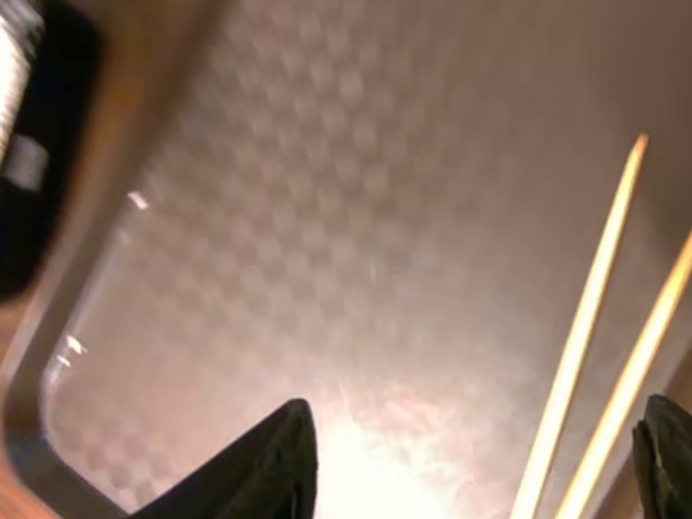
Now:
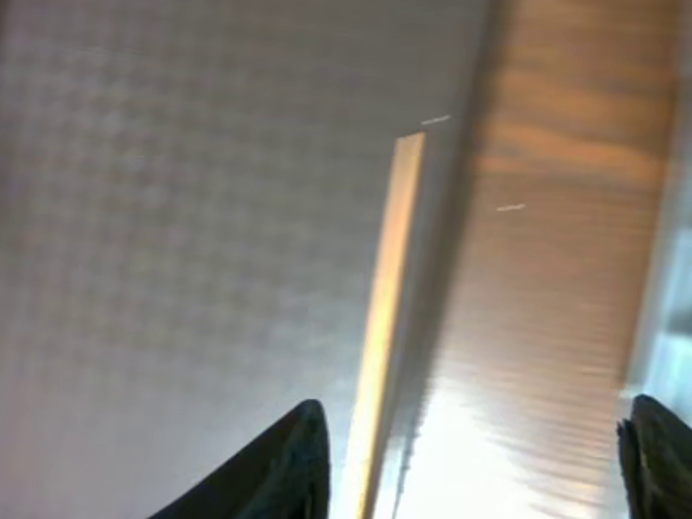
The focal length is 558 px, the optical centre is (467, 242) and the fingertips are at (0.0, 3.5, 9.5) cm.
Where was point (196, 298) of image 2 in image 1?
[393, 314]
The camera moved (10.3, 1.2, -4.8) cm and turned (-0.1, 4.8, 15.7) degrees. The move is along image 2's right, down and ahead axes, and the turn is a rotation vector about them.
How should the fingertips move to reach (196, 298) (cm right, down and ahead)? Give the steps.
Match in image 1: (393, 314)
Lens distortion: small
With the camera's turn undone = (393, 314) rotated by (0.1, -4.8, -15.7) degrees = (368, 338)
Shift in x = 368 − 196 = 172 px
Pixels from centre = 368 − 467 = -99 px
Depth = (focal length × move right − pixels from centre × move ahead) / shift = (558 × 10.3 − (-99) × (-4.8)) / 172 = (5747.4 − 475.2) / 172 = 5272.2 / 172 = 30.7 cm
Right of the camera = (x − centre x) × depth / focal length = (196 − 467) × 30.7 / 558 = -14.9 cm
Down from the camera = (y − centre y) × depth / focal length = (298 − 242) × 30.7 / 558 = 3.1 cm
Offset = (right, down, depth) − fingertips = (-14.9, 3.1, 30.7) − (0.0, 3.5, 9.5) = (-14.9, -0.4, 21.2) cm
Between the fingers? no
